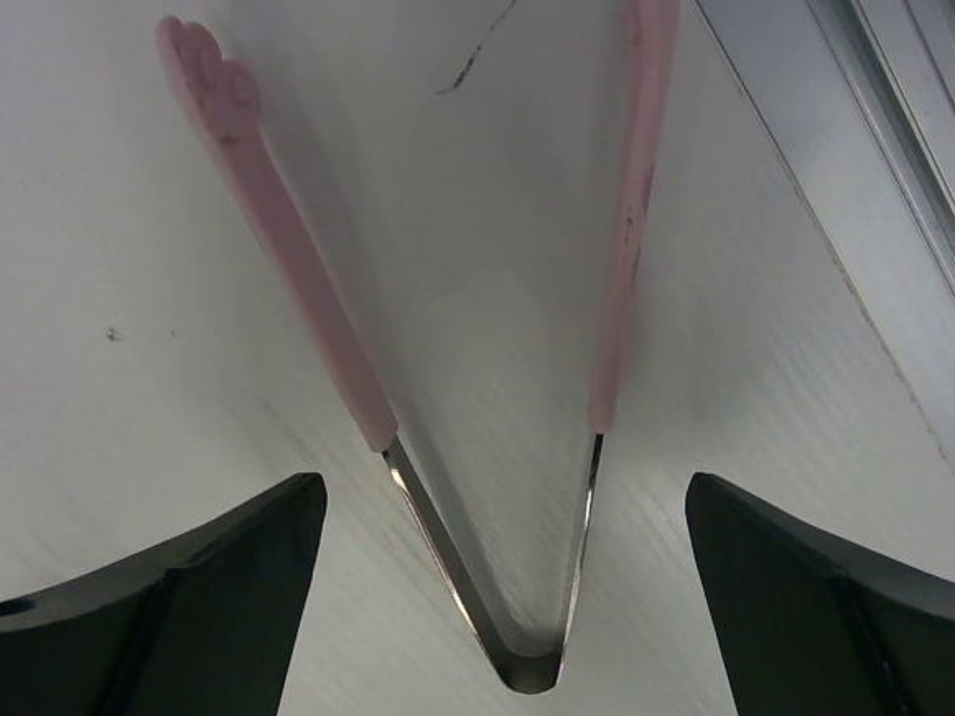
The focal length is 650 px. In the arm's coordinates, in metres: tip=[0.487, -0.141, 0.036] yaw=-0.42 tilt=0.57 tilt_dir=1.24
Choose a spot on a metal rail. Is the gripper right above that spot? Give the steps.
Metal rail: pixel (941, 167)
Going straight down, the gripper lands at: (508, 451)
Error right in the picture ≈ 0.098 m
Error up in the picture ≈ 0.070 m
Picture right, in the arm's axes = (cos(yaw), sin(yaw)) = (cos(-0.42), sin(-0.42)) = (0.913, -0.408)
Picture up, in the arm's axes = (-sin(yaw), cos(yaw)) = (0.408, 0.913)
Move = error right × picture right + error up × picture up = 0.098 × (0.913, -0.408) + 0.070 × (0.408, 0.913) = (0.118, 0.024) m
Goal = tip + move = (0.487, -0.141) + (0.118, 0.024) = (0.605, -0.117) m
Length of the move = √(0.118² + 0.024²) = 0.120 m
Lined up (within 0.02 m)? 0.120 ≥ 0.02, so no
